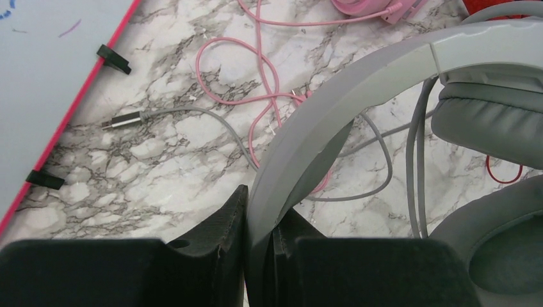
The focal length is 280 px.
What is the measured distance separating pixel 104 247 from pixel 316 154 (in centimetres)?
6.3

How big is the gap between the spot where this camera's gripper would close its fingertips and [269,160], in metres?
0.06

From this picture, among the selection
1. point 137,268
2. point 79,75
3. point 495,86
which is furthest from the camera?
point 79,75

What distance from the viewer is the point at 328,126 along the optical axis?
0.08m

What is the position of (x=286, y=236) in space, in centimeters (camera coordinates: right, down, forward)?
(0.4, 2.3, 8.2)

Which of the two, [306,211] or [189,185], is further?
[306,211]

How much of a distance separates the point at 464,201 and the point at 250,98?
360 mm

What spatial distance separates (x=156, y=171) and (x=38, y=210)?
13.2 centimetres

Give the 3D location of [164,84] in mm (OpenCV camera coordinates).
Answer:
(-140, -92, 350)

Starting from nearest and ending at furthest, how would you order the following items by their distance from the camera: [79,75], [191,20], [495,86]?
[495,86], [79,75], [191,20]

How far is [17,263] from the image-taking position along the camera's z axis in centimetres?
3.3

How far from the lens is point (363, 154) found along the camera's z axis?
39.6cm

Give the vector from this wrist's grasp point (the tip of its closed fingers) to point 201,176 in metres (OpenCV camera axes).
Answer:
(-0.084, 0.006, 0.198)

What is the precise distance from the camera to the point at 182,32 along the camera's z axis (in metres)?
0.36

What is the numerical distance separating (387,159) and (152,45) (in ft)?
1.17

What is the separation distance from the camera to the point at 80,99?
305 millimetres

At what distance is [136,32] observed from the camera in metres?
0.35

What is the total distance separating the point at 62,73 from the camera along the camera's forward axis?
0.938ft

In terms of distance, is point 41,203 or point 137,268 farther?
point 41,203

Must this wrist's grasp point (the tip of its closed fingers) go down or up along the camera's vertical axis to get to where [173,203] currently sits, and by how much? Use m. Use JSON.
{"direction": "down", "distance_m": 0.039}

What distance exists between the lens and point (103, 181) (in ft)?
1.06

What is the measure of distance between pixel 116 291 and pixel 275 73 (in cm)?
37.3

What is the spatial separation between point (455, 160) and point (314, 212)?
243 mm

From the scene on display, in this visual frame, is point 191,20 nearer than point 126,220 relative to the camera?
No

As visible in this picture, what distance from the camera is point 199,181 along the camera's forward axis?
346mm

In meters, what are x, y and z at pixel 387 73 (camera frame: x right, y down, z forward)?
(0.033, -0.024, 0.080)

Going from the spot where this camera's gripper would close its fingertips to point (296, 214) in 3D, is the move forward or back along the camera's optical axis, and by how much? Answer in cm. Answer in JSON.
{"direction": "back", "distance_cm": 4.7}
